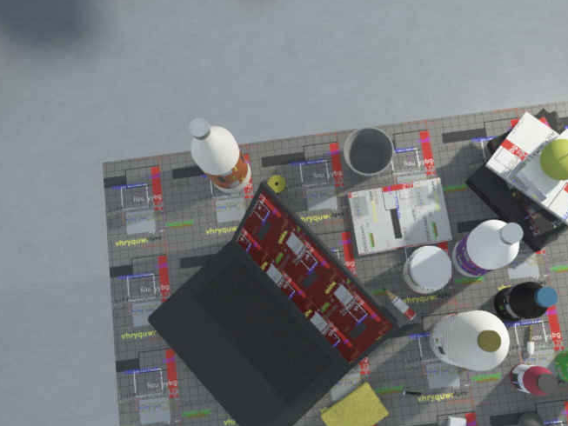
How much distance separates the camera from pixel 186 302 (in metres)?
1.267

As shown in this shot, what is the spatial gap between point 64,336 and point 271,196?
116.5cm

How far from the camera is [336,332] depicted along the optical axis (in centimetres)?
119.3

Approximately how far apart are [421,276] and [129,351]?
557mm

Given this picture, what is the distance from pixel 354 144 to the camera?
1.269 m

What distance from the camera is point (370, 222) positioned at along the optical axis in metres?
1.265

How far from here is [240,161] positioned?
3.893 feet

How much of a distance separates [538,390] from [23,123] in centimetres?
173.0

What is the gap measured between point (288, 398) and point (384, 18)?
1338 millimetres

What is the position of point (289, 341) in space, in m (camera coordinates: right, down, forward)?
(0.010, 0.233, 1.238)

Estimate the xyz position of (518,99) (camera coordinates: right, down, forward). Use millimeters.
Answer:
(715, -345, 2032)

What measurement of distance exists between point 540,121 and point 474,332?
46.5cm

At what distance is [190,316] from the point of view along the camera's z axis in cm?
126.2

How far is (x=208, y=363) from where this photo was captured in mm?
1244

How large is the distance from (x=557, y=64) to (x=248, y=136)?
97.3 centimetres

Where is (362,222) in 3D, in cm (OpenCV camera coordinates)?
(14.7, 1.9, 126.7)

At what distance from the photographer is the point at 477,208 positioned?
4.145ft

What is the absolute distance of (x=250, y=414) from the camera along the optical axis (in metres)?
1.222
